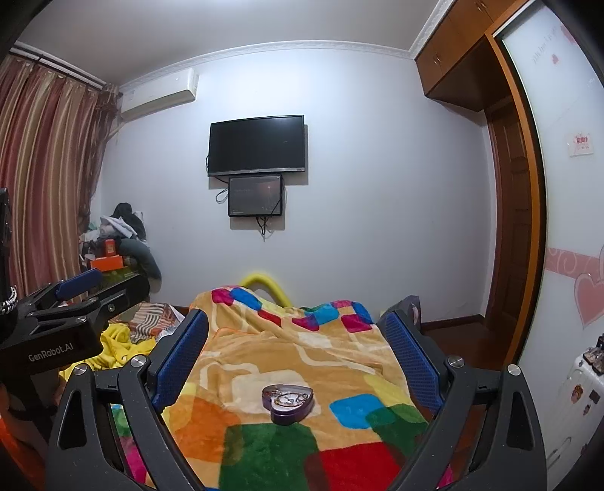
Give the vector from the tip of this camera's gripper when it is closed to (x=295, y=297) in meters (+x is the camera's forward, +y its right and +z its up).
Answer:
(1.617, 0.008, -0.322)

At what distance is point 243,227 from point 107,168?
1.658 m

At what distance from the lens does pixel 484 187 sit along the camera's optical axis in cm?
153.9

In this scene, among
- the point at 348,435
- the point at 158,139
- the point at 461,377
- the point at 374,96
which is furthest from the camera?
the point at 158,139

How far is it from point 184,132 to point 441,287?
8.320 ft

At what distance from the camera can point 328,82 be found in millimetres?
1522

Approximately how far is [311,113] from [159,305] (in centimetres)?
168.9

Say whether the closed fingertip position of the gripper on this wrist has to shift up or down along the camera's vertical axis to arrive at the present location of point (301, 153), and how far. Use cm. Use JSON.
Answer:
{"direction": "up", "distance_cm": 71.5}

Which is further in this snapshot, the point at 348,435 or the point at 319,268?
the point at 319,268

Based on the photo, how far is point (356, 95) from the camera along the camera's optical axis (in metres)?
1.524

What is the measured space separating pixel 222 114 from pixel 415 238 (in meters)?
1.826

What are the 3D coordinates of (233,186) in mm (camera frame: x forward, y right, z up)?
(1589, -428, 456)

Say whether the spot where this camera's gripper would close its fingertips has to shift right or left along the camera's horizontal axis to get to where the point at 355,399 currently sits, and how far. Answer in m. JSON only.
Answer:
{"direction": "right", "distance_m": 0.125}

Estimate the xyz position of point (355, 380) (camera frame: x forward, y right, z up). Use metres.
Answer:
(0.460, 0.141, -0.296)

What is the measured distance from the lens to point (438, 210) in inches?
63.02

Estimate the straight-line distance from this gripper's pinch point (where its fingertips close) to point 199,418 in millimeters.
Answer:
339

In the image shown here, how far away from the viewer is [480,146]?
1490 mm

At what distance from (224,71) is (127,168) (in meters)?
1.256

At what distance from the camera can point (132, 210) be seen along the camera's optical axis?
173.4 centimetres

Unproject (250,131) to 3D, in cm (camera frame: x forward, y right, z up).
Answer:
(153.7, -32.0, 86.6)

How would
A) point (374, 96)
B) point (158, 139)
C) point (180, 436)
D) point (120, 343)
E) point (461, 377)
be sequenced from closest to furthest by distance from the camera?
point (461, 377) → point (180, 436) → point (120, 343) → point (374, 96) → point (158, 139)

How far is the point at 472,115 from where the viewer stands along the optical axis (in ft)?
4.769

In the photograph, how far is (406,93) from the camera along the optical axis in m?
1.486

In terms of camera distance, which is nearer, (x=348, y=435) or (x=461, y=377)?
(x=461, y=377)

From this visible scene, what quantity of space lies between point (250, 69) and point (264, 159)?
0.915 metres

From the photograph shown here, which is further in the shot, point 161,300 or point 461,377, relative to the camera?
point 161,300

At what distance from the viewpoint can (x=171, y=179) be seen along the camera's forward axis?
1690 millimetres
